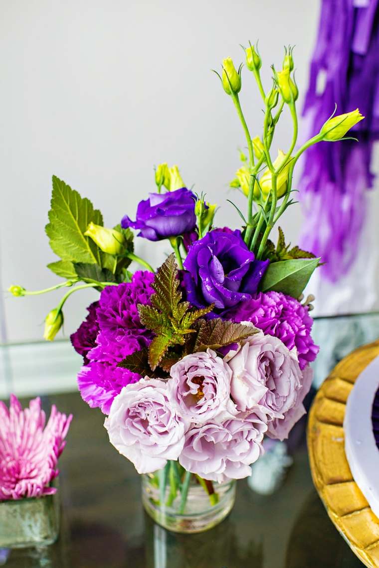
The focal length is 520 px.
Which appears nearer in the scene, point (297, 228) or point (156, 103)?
point (156, 103)

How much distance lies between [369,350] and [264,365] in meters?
0.33

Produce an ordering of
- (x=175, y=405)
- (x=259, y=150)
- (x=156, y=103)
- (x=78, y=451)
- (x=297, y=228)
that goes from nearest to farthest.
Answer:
(x=175, y=405) < (x=259, y=150) < (x=78, y=451) < (x=156, y=103) < (x=297, y=228)

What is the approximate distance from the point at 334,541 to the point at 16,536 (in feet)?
1.06

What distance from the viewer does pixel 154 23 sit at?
722mm

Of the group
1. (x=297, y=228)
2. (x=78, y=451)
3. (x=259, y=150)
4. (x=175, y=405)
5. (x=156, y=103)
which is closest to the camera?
(x=175, y=405)

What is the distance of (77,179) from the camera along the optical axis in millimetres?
787

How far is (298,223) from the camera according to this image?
2.98 ft

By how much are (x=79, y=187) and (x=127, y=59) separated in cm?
20

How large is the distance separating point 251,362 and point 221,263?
0.27 ft

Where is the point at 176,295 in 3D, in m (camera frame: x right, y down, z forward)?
(-0.01, 0.01, 0.40)

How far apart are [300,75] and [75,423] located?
61 cm

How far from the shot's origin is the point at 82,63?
0.72 meters

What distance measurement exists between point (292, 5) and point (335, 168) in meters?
0.26

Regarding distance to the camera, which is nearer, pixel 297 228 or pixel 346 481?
pixel 346 481

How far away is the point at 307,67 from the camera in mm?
798

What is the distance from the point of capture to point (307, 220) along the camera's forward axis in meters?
0.91

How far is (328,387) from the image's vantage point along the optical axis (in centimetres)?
60

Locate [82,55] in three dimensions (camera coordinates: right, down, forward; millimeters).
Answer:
(-149, -318, 720)

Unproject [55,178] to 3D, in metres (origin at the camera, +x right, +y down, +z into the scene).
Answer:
(-0.12, -0.09, 0.46)

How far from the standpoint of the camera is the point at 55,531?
53 centimetres

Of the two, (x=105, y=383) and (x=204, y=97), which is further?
(x=204, y=97)

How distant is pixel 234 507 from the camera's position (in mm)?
575
